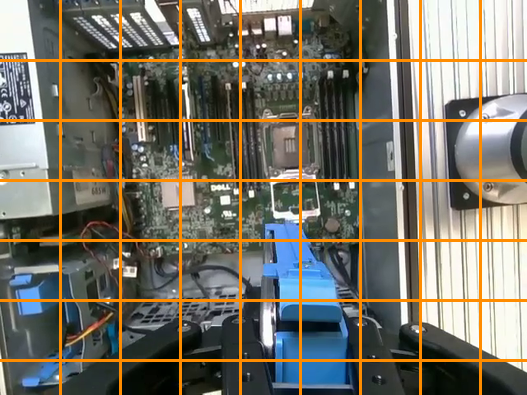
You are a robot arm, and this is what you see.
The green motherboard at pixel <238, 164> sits 44.8 centimetres from the camera.
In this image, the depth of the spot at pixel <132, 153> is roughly 44.6 centimetres.
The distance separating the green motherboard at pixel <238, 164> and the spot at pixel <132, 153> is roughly 14.7 centimetres.
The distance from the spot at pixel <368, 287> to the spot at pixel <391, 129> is 22.7 centimetres.
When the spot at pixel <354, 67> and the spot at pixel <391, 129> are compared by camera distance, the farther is the spot at pixel <354, 67>.
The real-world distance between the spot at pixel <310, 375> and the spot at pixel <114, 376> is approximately 5.6 centimetres.
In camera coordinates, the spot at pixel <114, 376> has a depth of 8.4 centimetres.
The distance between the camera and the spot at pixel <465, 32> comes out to 45.9 centimetres.
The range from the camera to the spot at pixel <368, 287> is 45.1 centimetres.
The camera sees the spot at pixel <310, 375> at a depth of 9.9 centimetres.
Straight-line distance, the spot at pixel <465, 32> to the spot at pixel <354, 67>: 18.0 centimetres.
